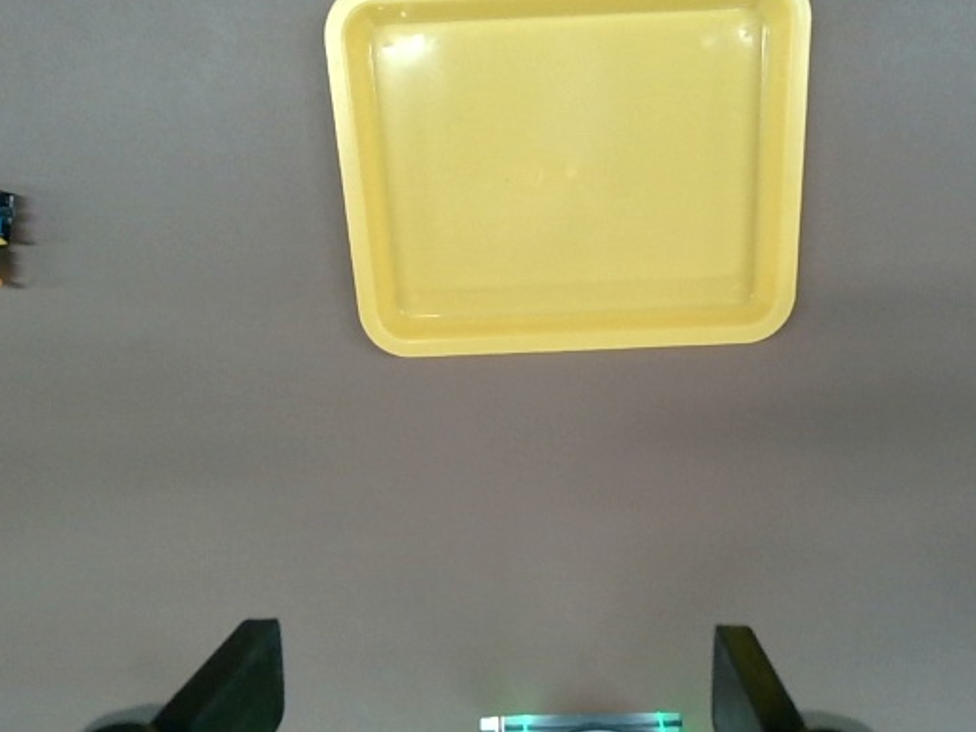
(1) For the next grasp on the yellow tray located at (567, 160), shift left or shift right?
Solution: Right
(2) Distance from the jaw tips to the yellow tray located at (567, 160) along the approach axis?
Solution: Approx. 16.2 in
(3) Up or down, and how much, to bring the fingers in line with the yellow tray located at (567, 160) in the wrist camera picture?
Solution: 6.8 in up
